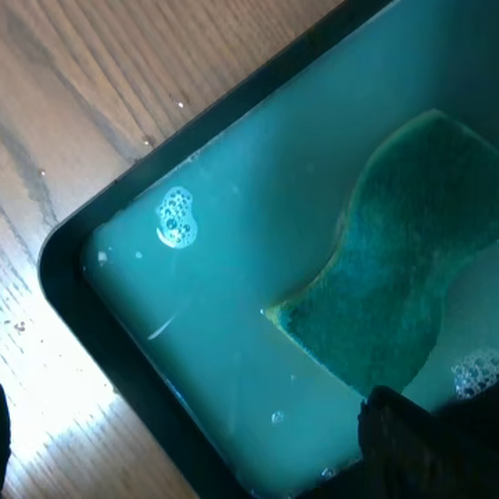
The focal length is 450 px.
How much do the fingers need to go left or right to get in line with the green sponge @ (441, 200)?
Best guess: 10.7 cm to the right.
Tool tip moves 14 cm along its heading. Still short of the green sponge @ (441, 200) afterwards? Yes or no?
No.
